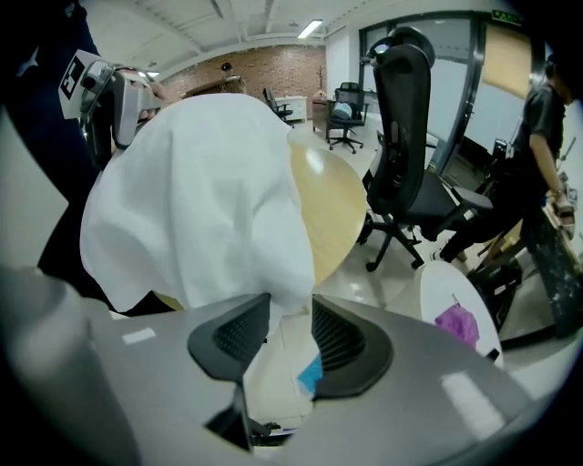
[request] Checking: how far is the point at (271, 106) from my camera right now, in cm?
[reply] 281.7 cm from the camera.
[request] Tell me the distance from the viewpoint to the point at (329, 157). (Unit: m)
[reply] I'd estimate 0.383 m.
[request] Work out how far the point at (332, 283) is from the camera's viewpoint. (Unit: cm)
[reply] 83.8 cm or so.
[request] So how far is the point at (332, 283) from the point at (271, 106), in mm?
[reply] About 4094 mm apart.
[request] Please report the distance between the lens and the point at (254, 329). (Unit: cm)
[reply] About 8.5 cm.
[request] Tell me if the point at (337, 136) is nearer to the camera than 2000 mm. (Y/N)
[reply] N
